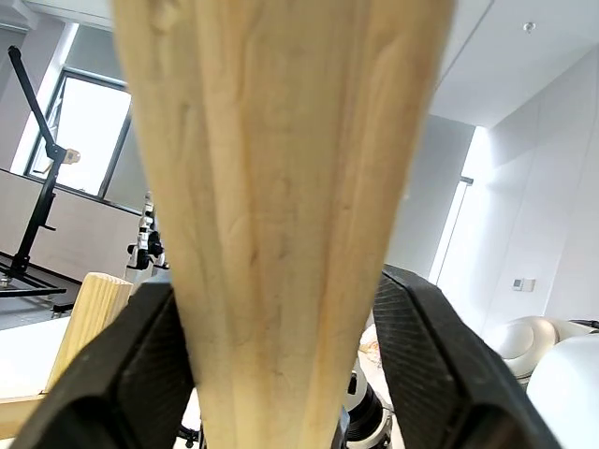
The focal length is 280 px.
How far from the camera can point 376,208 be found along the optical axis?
5.3 centimetres

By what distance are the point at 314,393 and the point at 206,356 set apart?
30mm

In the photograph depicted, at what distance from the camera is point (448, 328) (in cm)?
6.1

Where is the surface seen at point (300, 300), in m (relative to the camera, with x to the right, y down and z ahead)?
(0.000, 0.012, 0.060)

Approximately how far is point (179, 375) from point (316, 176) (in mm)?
57

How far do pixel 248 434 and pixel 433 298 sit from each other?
2.50 inches

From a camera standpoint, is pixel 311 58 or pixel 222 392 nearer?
pixel 311 58

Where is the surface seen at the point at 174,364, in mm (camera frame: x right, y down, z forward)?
(-29, 28, 66)

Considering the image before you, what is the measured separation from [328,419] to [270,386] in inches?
0.93

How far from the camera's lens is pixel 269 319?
0.062 m

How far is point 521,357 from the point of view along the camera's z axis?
24.5 cm

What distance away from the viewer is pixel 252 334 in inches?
2.50

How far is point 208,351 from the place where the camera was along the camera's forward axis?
6.8 centimetres

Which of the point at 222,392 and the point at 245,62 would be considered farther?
the point at 222,392

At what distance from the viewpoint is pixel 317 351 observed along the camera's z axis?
0.068 m

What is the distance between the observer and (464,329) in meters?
0.060

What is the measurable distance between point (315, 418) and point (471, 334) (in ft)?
0.158

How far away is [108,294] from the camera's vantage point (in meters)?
0.254

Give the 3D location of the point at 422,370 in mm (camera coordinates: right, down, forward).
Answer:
(27, 28, 62)

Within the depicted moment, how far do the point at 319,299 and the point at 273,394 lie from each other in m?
0.032
